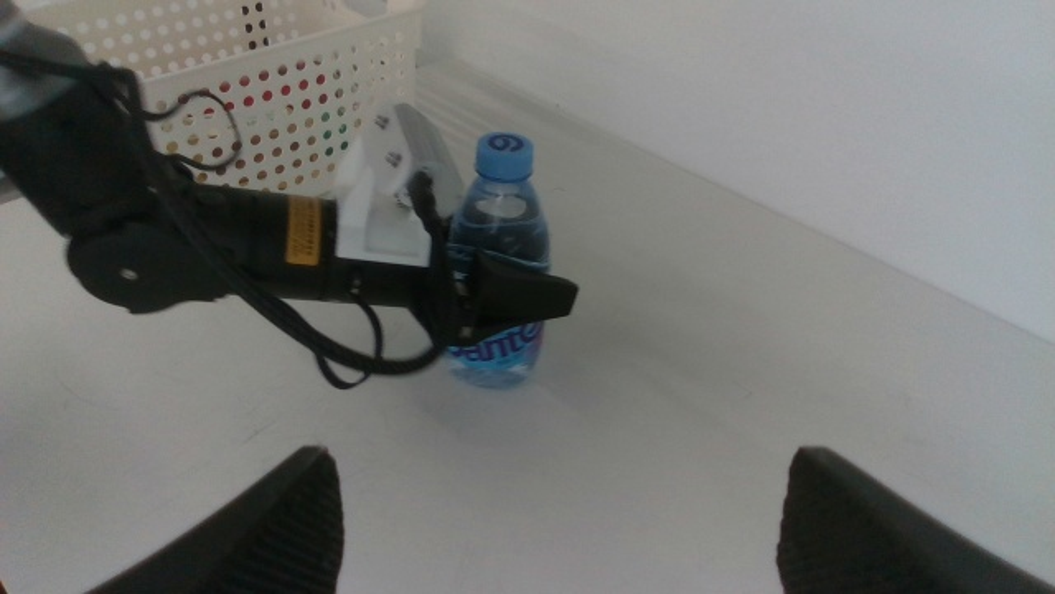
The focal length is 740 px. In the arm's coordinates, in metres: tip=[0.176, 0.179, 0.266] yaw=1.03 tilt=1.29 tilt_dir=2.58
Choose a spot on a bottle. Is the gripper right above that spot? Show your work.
Bottle: at (500, 221)
Where the gripper would land: below the image
Error right in the image: about -0.016 m
Error up in the image: about 0.267 m
Image right, in the arm's axes = (cos(yaw), sin(yaw)) = (cos(1.03), sin(1.03)) = (0.515, 0.857)
Image up, in the arm's axes = (-sin(yaw), cos(yaw)) = (-0.857, 0.515)
Move = error right * image right + error up * image up = -0.016 * (0.515, 0.857) + 0.267 * (-0.857, 0.515) = (-0.237, 0.124) m
Goal = tip + move = (0.176, 0.179) + (-0.237, 0.124) = (-0.061, 0.303) m
Distance to move = sqrt((-0.237)^2 + 0.124^2) = 0.267 m
Lined up (within 0.02 m)? 0.267 >= 0.02, so no
